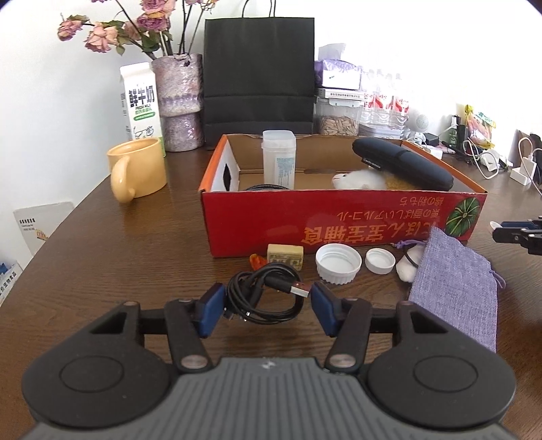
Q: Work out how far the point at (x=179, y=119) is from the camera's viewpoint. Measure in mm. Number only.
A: 538
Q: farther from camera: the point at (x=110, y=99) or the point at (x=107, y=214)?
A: point at (x=110, y=99)
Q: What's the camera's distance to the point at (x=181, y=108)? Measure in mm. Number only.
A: 512
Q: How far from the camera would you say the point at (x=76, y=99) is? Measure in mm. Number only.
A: 536
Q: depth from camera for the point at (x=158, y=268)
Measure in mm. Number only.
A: 231
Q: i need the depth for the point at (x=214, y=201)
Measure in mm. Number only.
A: 206
